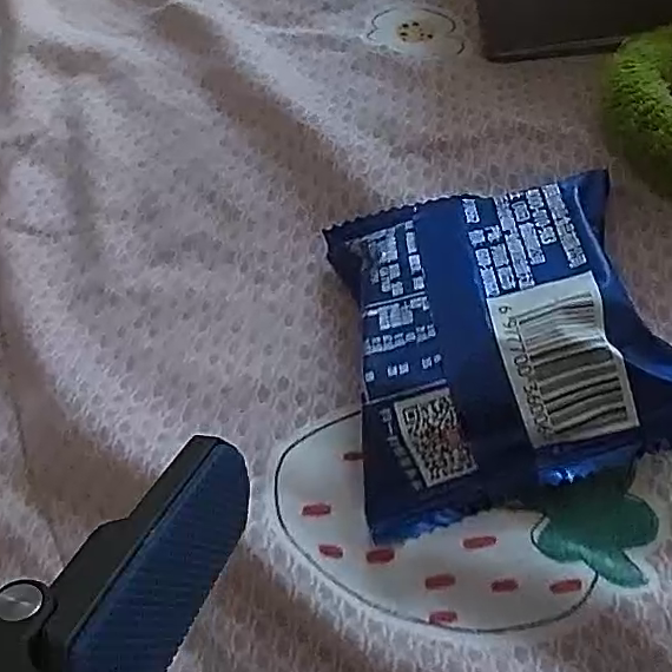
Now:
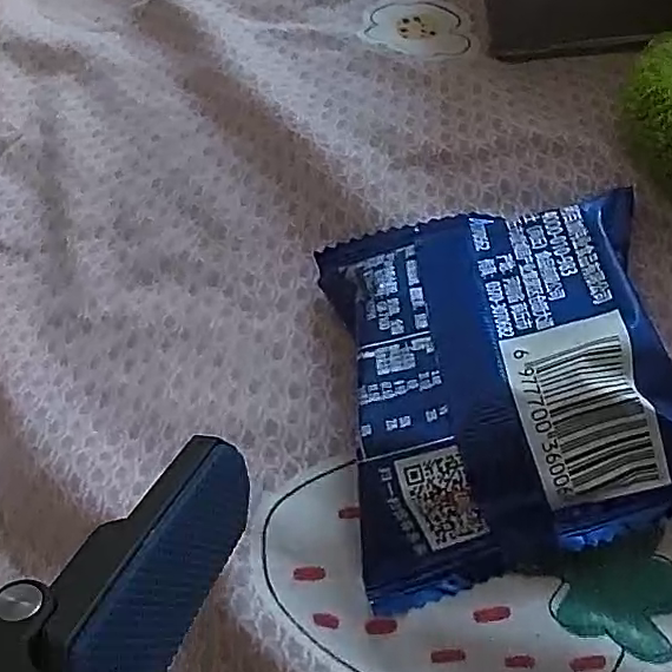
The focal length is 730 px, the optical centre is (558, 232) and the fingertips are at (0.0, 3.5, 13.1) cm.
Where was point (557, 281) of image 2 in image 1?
[538, 248]
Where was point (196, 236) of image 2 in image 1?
[213, 218]
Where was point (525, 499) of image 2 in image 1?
[509, 439]
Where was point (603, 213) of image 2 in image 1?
[579, 191]
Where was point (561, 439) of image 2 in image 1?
[541, 382]
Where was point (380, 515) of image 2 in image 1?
[380, 455]
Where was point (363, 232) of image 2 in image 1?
[367, 212]
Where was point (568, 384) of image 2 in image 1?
[546, 333]
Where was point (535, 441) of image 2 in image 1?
[518, 385]
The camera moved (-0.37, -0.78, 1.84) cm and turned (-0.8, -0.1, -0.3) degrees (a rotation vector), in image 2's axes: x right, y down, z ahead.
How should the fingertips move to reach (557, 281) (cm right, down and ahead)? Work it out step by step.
Same point in image 1: (538, 248)
Lens distortion: small
Corrected for the turn = (538, 248) rotated by (0.8, 0.1, 0.3) degrees = (539, 238)
Disparity in y = 238 - 281 = -43 px
Pixels from centre = 238 - 232 = 6 px
Depth = (focal length * move down - pixels from centre * move ahead) / disparity = (730 * (-0.78) - 6 * 1.84) / (-43) = (-569.4 - 11.04) / (-43) = -580.44 / (-43) = 13.5 cm
Right of the camera = (x - centre x) * depth / focal length = (557 - 558) * 13.5 / 730 = 0.0 cm
Down from the camera = (y - centre y) * depth / focal length = (281 - 232) * 13.5 / 730 = 0.9 cm
Offset = (right, down, depth) - fingertips = (0.0, 0.9, 13.5) - (0.0, 3.5, 13.1) = (0.0, -2.6, 0.4) cm
Between the fingers? no
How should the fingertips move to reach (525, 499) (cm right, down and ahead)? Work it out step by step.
Same point in image 1: (509, 439)
Lens distortion: too large to triangulate
Depth ~ 11.4 cm
Right of the camera ~ -0.5 cm
Down from the camera ~ 4.4 cm
Offset = (right, down, depth) - fingertips = (-0.5, 4.4, 11.4) - (0.0, 3.5, 13.1) = (-0.5, 0.9, -1.7) cm
Between the fingers? yes
